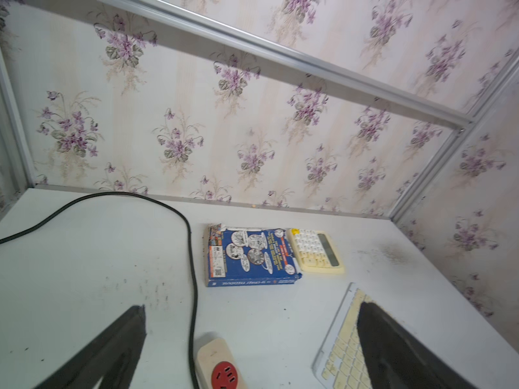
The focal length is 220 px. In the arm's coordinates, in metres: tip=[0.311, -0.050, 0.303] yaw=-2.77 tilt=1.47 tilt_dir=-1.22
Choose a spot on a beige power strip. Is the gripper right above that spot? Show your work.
Beige power strip: at (219, 363)
Where the gripper would land: below the image
Gap right in the image ≈ 0.024 m
Gap up in the image ≈ 0.083 m
Image right, in the arm's axes = (cos(yaw), sin(yaw)) = (cos(-2.77), sin(-2.77)) = (-0.932, -0.363)
Image up, in the arm's axes = (-sin(yaw), cos(yaw)) = (0.363, -0.932)
Move = gap right · image right + gap up · image up = 0.024 · (-0.932, -0.363) + 0.083 · (0.363, -0.932) = (0.008, -0.086) m
Goal = tip + move = (0.311, -0.050) + (0.008, -0.086) = (0.319, -0.136) m
Distance to move = √(0.008² + (-0.086)²) = 0.086 m
Lined up (within 0.02 m)? 0.086 ≥ 0.02, so no
